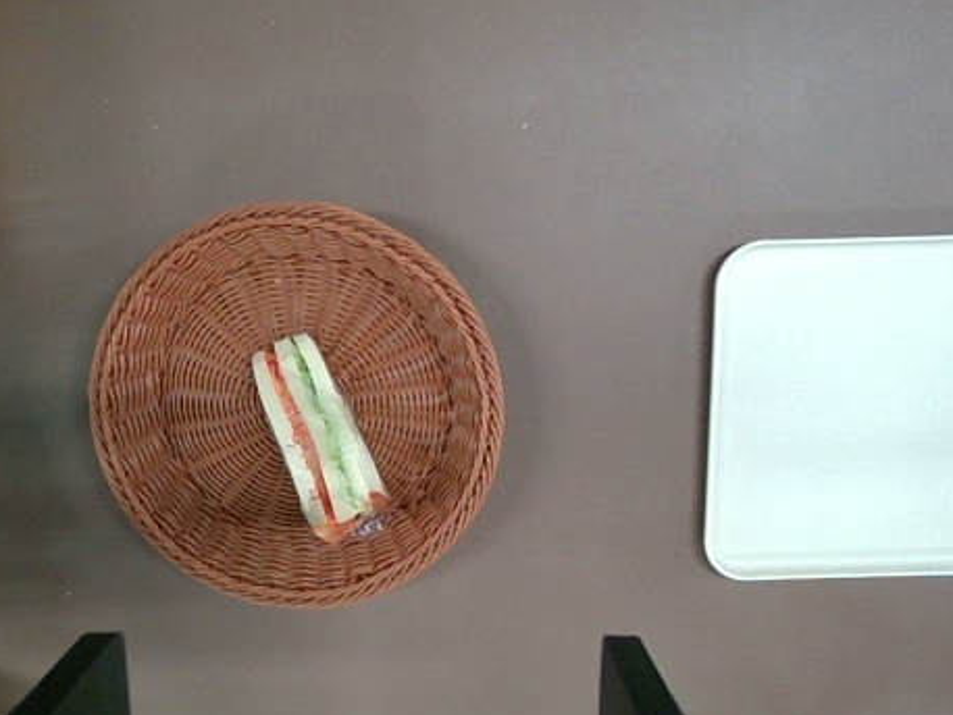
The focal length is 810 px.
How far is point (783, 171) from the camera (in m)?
0.58
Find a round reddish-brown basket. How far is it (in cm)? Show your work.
Position in the image: (171, 427)
Edges: (90, 405), (502, 405)
Size in pixels = 502 - 90 = 412 px
Real size ~ 29.2 cm
Depth = focal length * real size / size in pixels = 810 * 29.2 / 412 = 57.4 cm
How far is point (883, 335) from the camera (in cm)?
60.2
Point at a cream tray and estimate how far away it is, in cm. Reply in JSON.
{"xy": [897, 404], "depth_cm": 61.3}
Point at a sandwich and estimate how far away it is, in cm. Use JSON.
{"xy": [319, 439], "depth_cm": 53.7}
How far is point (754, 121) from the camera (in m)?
0.57
